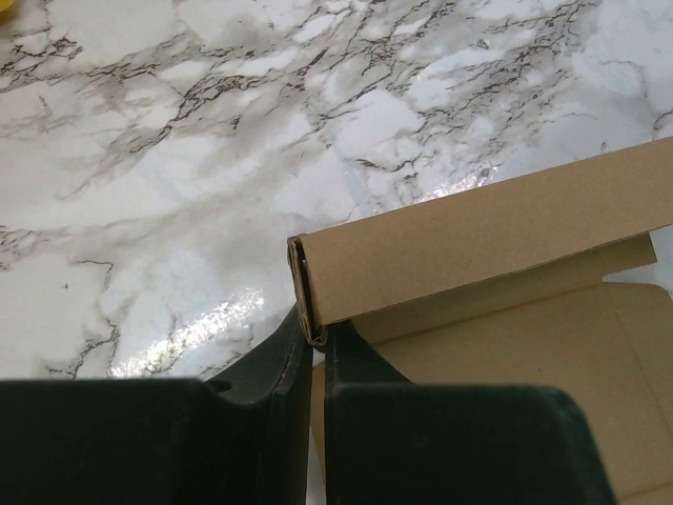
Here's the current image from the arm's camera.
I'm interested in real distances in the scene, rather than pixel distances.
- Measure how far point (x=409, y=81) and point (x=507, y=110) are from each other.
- 52mm
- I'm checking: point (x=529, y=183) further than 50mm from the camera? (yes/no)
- Yes
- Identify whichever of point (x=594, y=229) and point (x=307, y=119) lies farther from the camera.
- Point (x=307, y=119)
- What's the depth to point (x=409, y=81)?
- 203mm
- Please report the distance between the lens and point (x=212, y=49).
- 195mm
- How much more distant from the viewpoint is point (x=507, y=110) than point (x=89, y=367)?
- 40mm
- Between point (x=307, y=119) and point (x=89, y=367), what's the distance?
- 143mm
